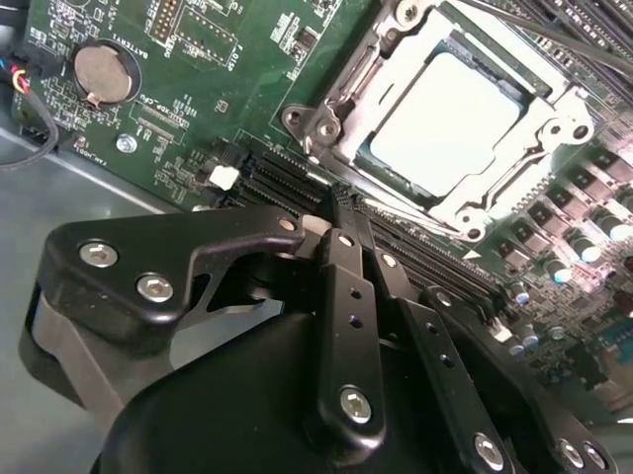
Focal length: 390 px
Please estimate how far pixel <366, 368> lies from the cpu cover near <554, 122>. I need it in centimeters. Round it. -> About 12 cm.
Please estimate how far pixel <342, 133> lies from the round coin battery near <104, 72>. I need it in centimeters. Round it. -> About 9 cm.
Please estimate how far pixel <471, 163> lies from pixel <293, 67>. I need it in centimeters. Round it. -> About 8 cm.
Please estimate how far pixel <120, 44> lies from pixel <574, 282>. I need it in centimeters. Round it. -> About 22 cm.
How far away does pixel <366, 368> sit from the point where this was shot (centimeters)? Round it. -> Pixel <366, 368> sits about 7 cm away.
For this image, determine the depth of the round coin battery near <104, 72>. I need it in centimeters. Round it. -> It's about 14 cm away.
